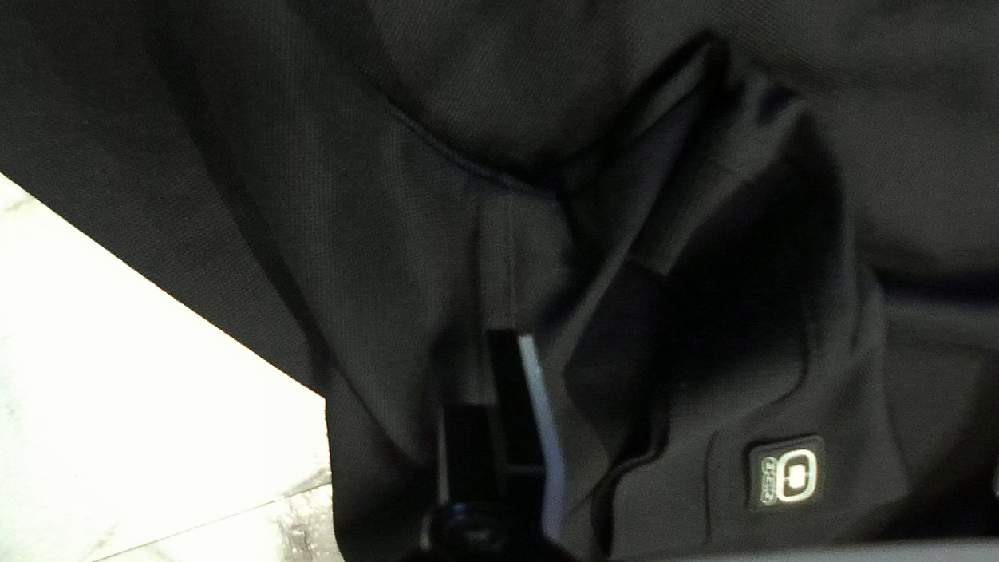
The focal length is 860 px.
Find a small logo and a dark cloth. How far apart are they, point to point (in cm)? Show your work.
Small logo: pixel (787, 463), depth ≈ 24.4 cm
Dark cloth: pixel (750, 152), depth ≈ 18.9 cm
Offset in the image plane ≈ 8.1 cm
Depth offset = 24.4 − 18.9 = 5.5 cm
Total distance = √(offset in the image plane² + depth offset²) = √(8.1² + 5.5²) = 9.8 cm
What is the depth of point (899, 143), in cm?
20.2
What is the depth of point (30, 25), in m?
0.178
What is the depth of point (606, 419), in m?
0.222
